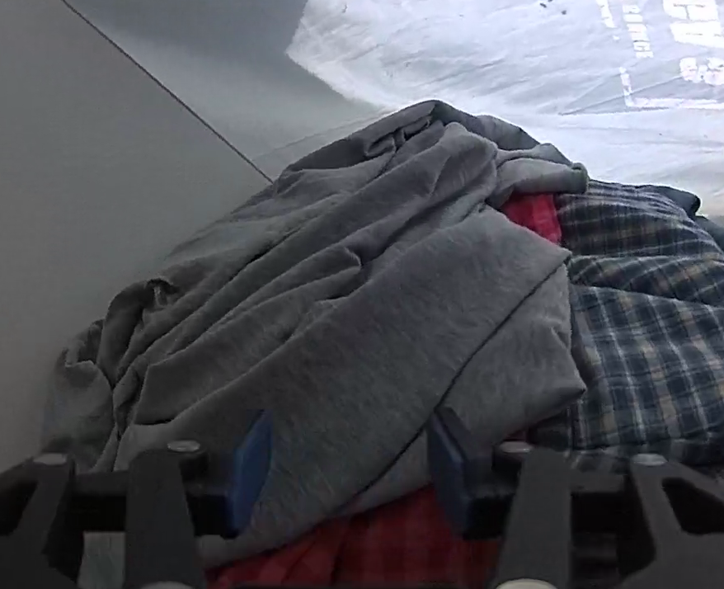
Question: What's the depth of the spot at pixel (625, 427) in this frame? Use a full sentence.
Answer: The spot at pixel (625, 427) lies at roughly 148 millimetres from the camera.

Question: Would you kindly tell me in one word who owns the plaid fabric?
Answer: Unknown

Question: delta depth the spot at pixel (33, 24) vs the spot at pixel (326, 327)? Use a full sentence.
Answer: Compared with the spot at pixel (326, 327), the spot at pixel (33, 24) is farther from the lens by 145 millimetres.

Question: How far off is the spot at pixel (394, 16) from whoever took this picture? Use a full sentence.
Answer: In this image, the depth of the spot at pixel (394, 16) is roughly 378 millimetres.

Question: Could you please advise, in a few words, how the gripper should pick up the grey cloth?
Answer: Pinch a raised fold, lift gently.

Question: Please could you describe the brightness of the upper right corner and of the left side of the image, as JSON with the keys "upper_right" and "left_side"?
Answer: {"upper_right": "bright", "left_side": "dim"}

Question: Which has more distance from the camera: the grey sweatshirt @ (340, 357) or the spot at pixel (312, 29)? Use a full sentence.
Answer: In this photo, of the spot at pixel (312, 29) and the grey sweatshirt @ (340, 357), the more distant one is the spot at pixel (312, 29).

